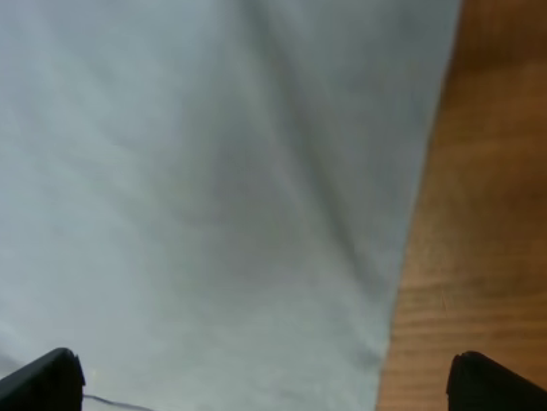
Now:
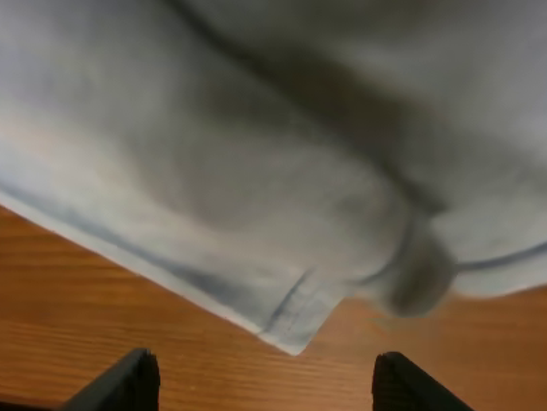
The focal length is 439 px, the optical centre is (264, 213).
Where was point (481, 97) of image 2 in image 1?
[272, 299]
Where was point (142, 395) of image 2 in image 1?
on the gripper
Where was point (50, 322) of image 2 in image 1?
out of view
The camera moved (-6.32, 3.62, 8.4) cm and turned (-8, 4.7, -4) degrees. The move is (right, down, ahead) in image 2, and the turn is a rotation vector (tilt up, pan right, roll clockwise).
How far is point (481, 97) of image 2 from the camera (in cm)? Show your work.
In image 1: (272, 299)
Lens distortion: small
Corrected for the turn = (272, 299) rotated by (8, -4.7, 4) degrees = (232, 236)
Shift in x = 232 − 481 = -249 px
Pixels from centre = 232 − 264 = -32 px
Depth = (focal length × move right − pixels from centre × move ahead) / shift = (439 × (-6.32) − (-32) × 8.4) / (-249) = (-2774.48 − (-268.8)) / (-249) = -2505.68 / (-249) = 10.1 cm
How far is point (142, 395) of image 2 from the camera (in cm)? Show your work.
In image 1: it moves with the camera, so can't triangulate
Estimated depth ≈ 8.6 cm
